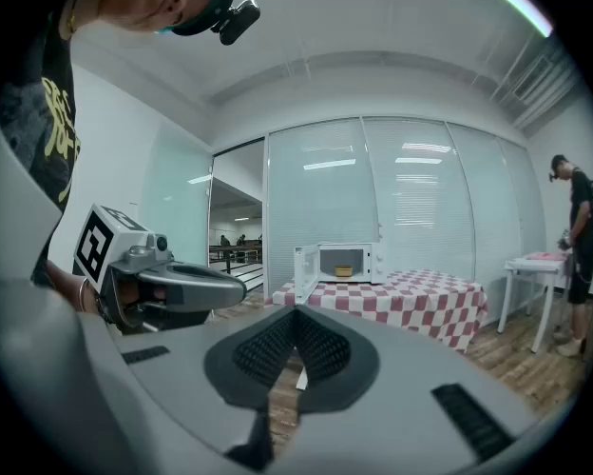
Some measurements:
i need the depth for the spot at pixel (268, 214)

1.437 metres

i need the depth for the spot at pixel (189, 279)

0.103 metres

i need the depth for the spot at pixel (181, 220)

1.348 metres

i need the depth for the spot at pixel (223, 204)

1.846 metres

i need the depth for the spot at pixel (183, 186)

1.369 metres

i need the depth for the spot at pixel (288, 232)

1.371 metres

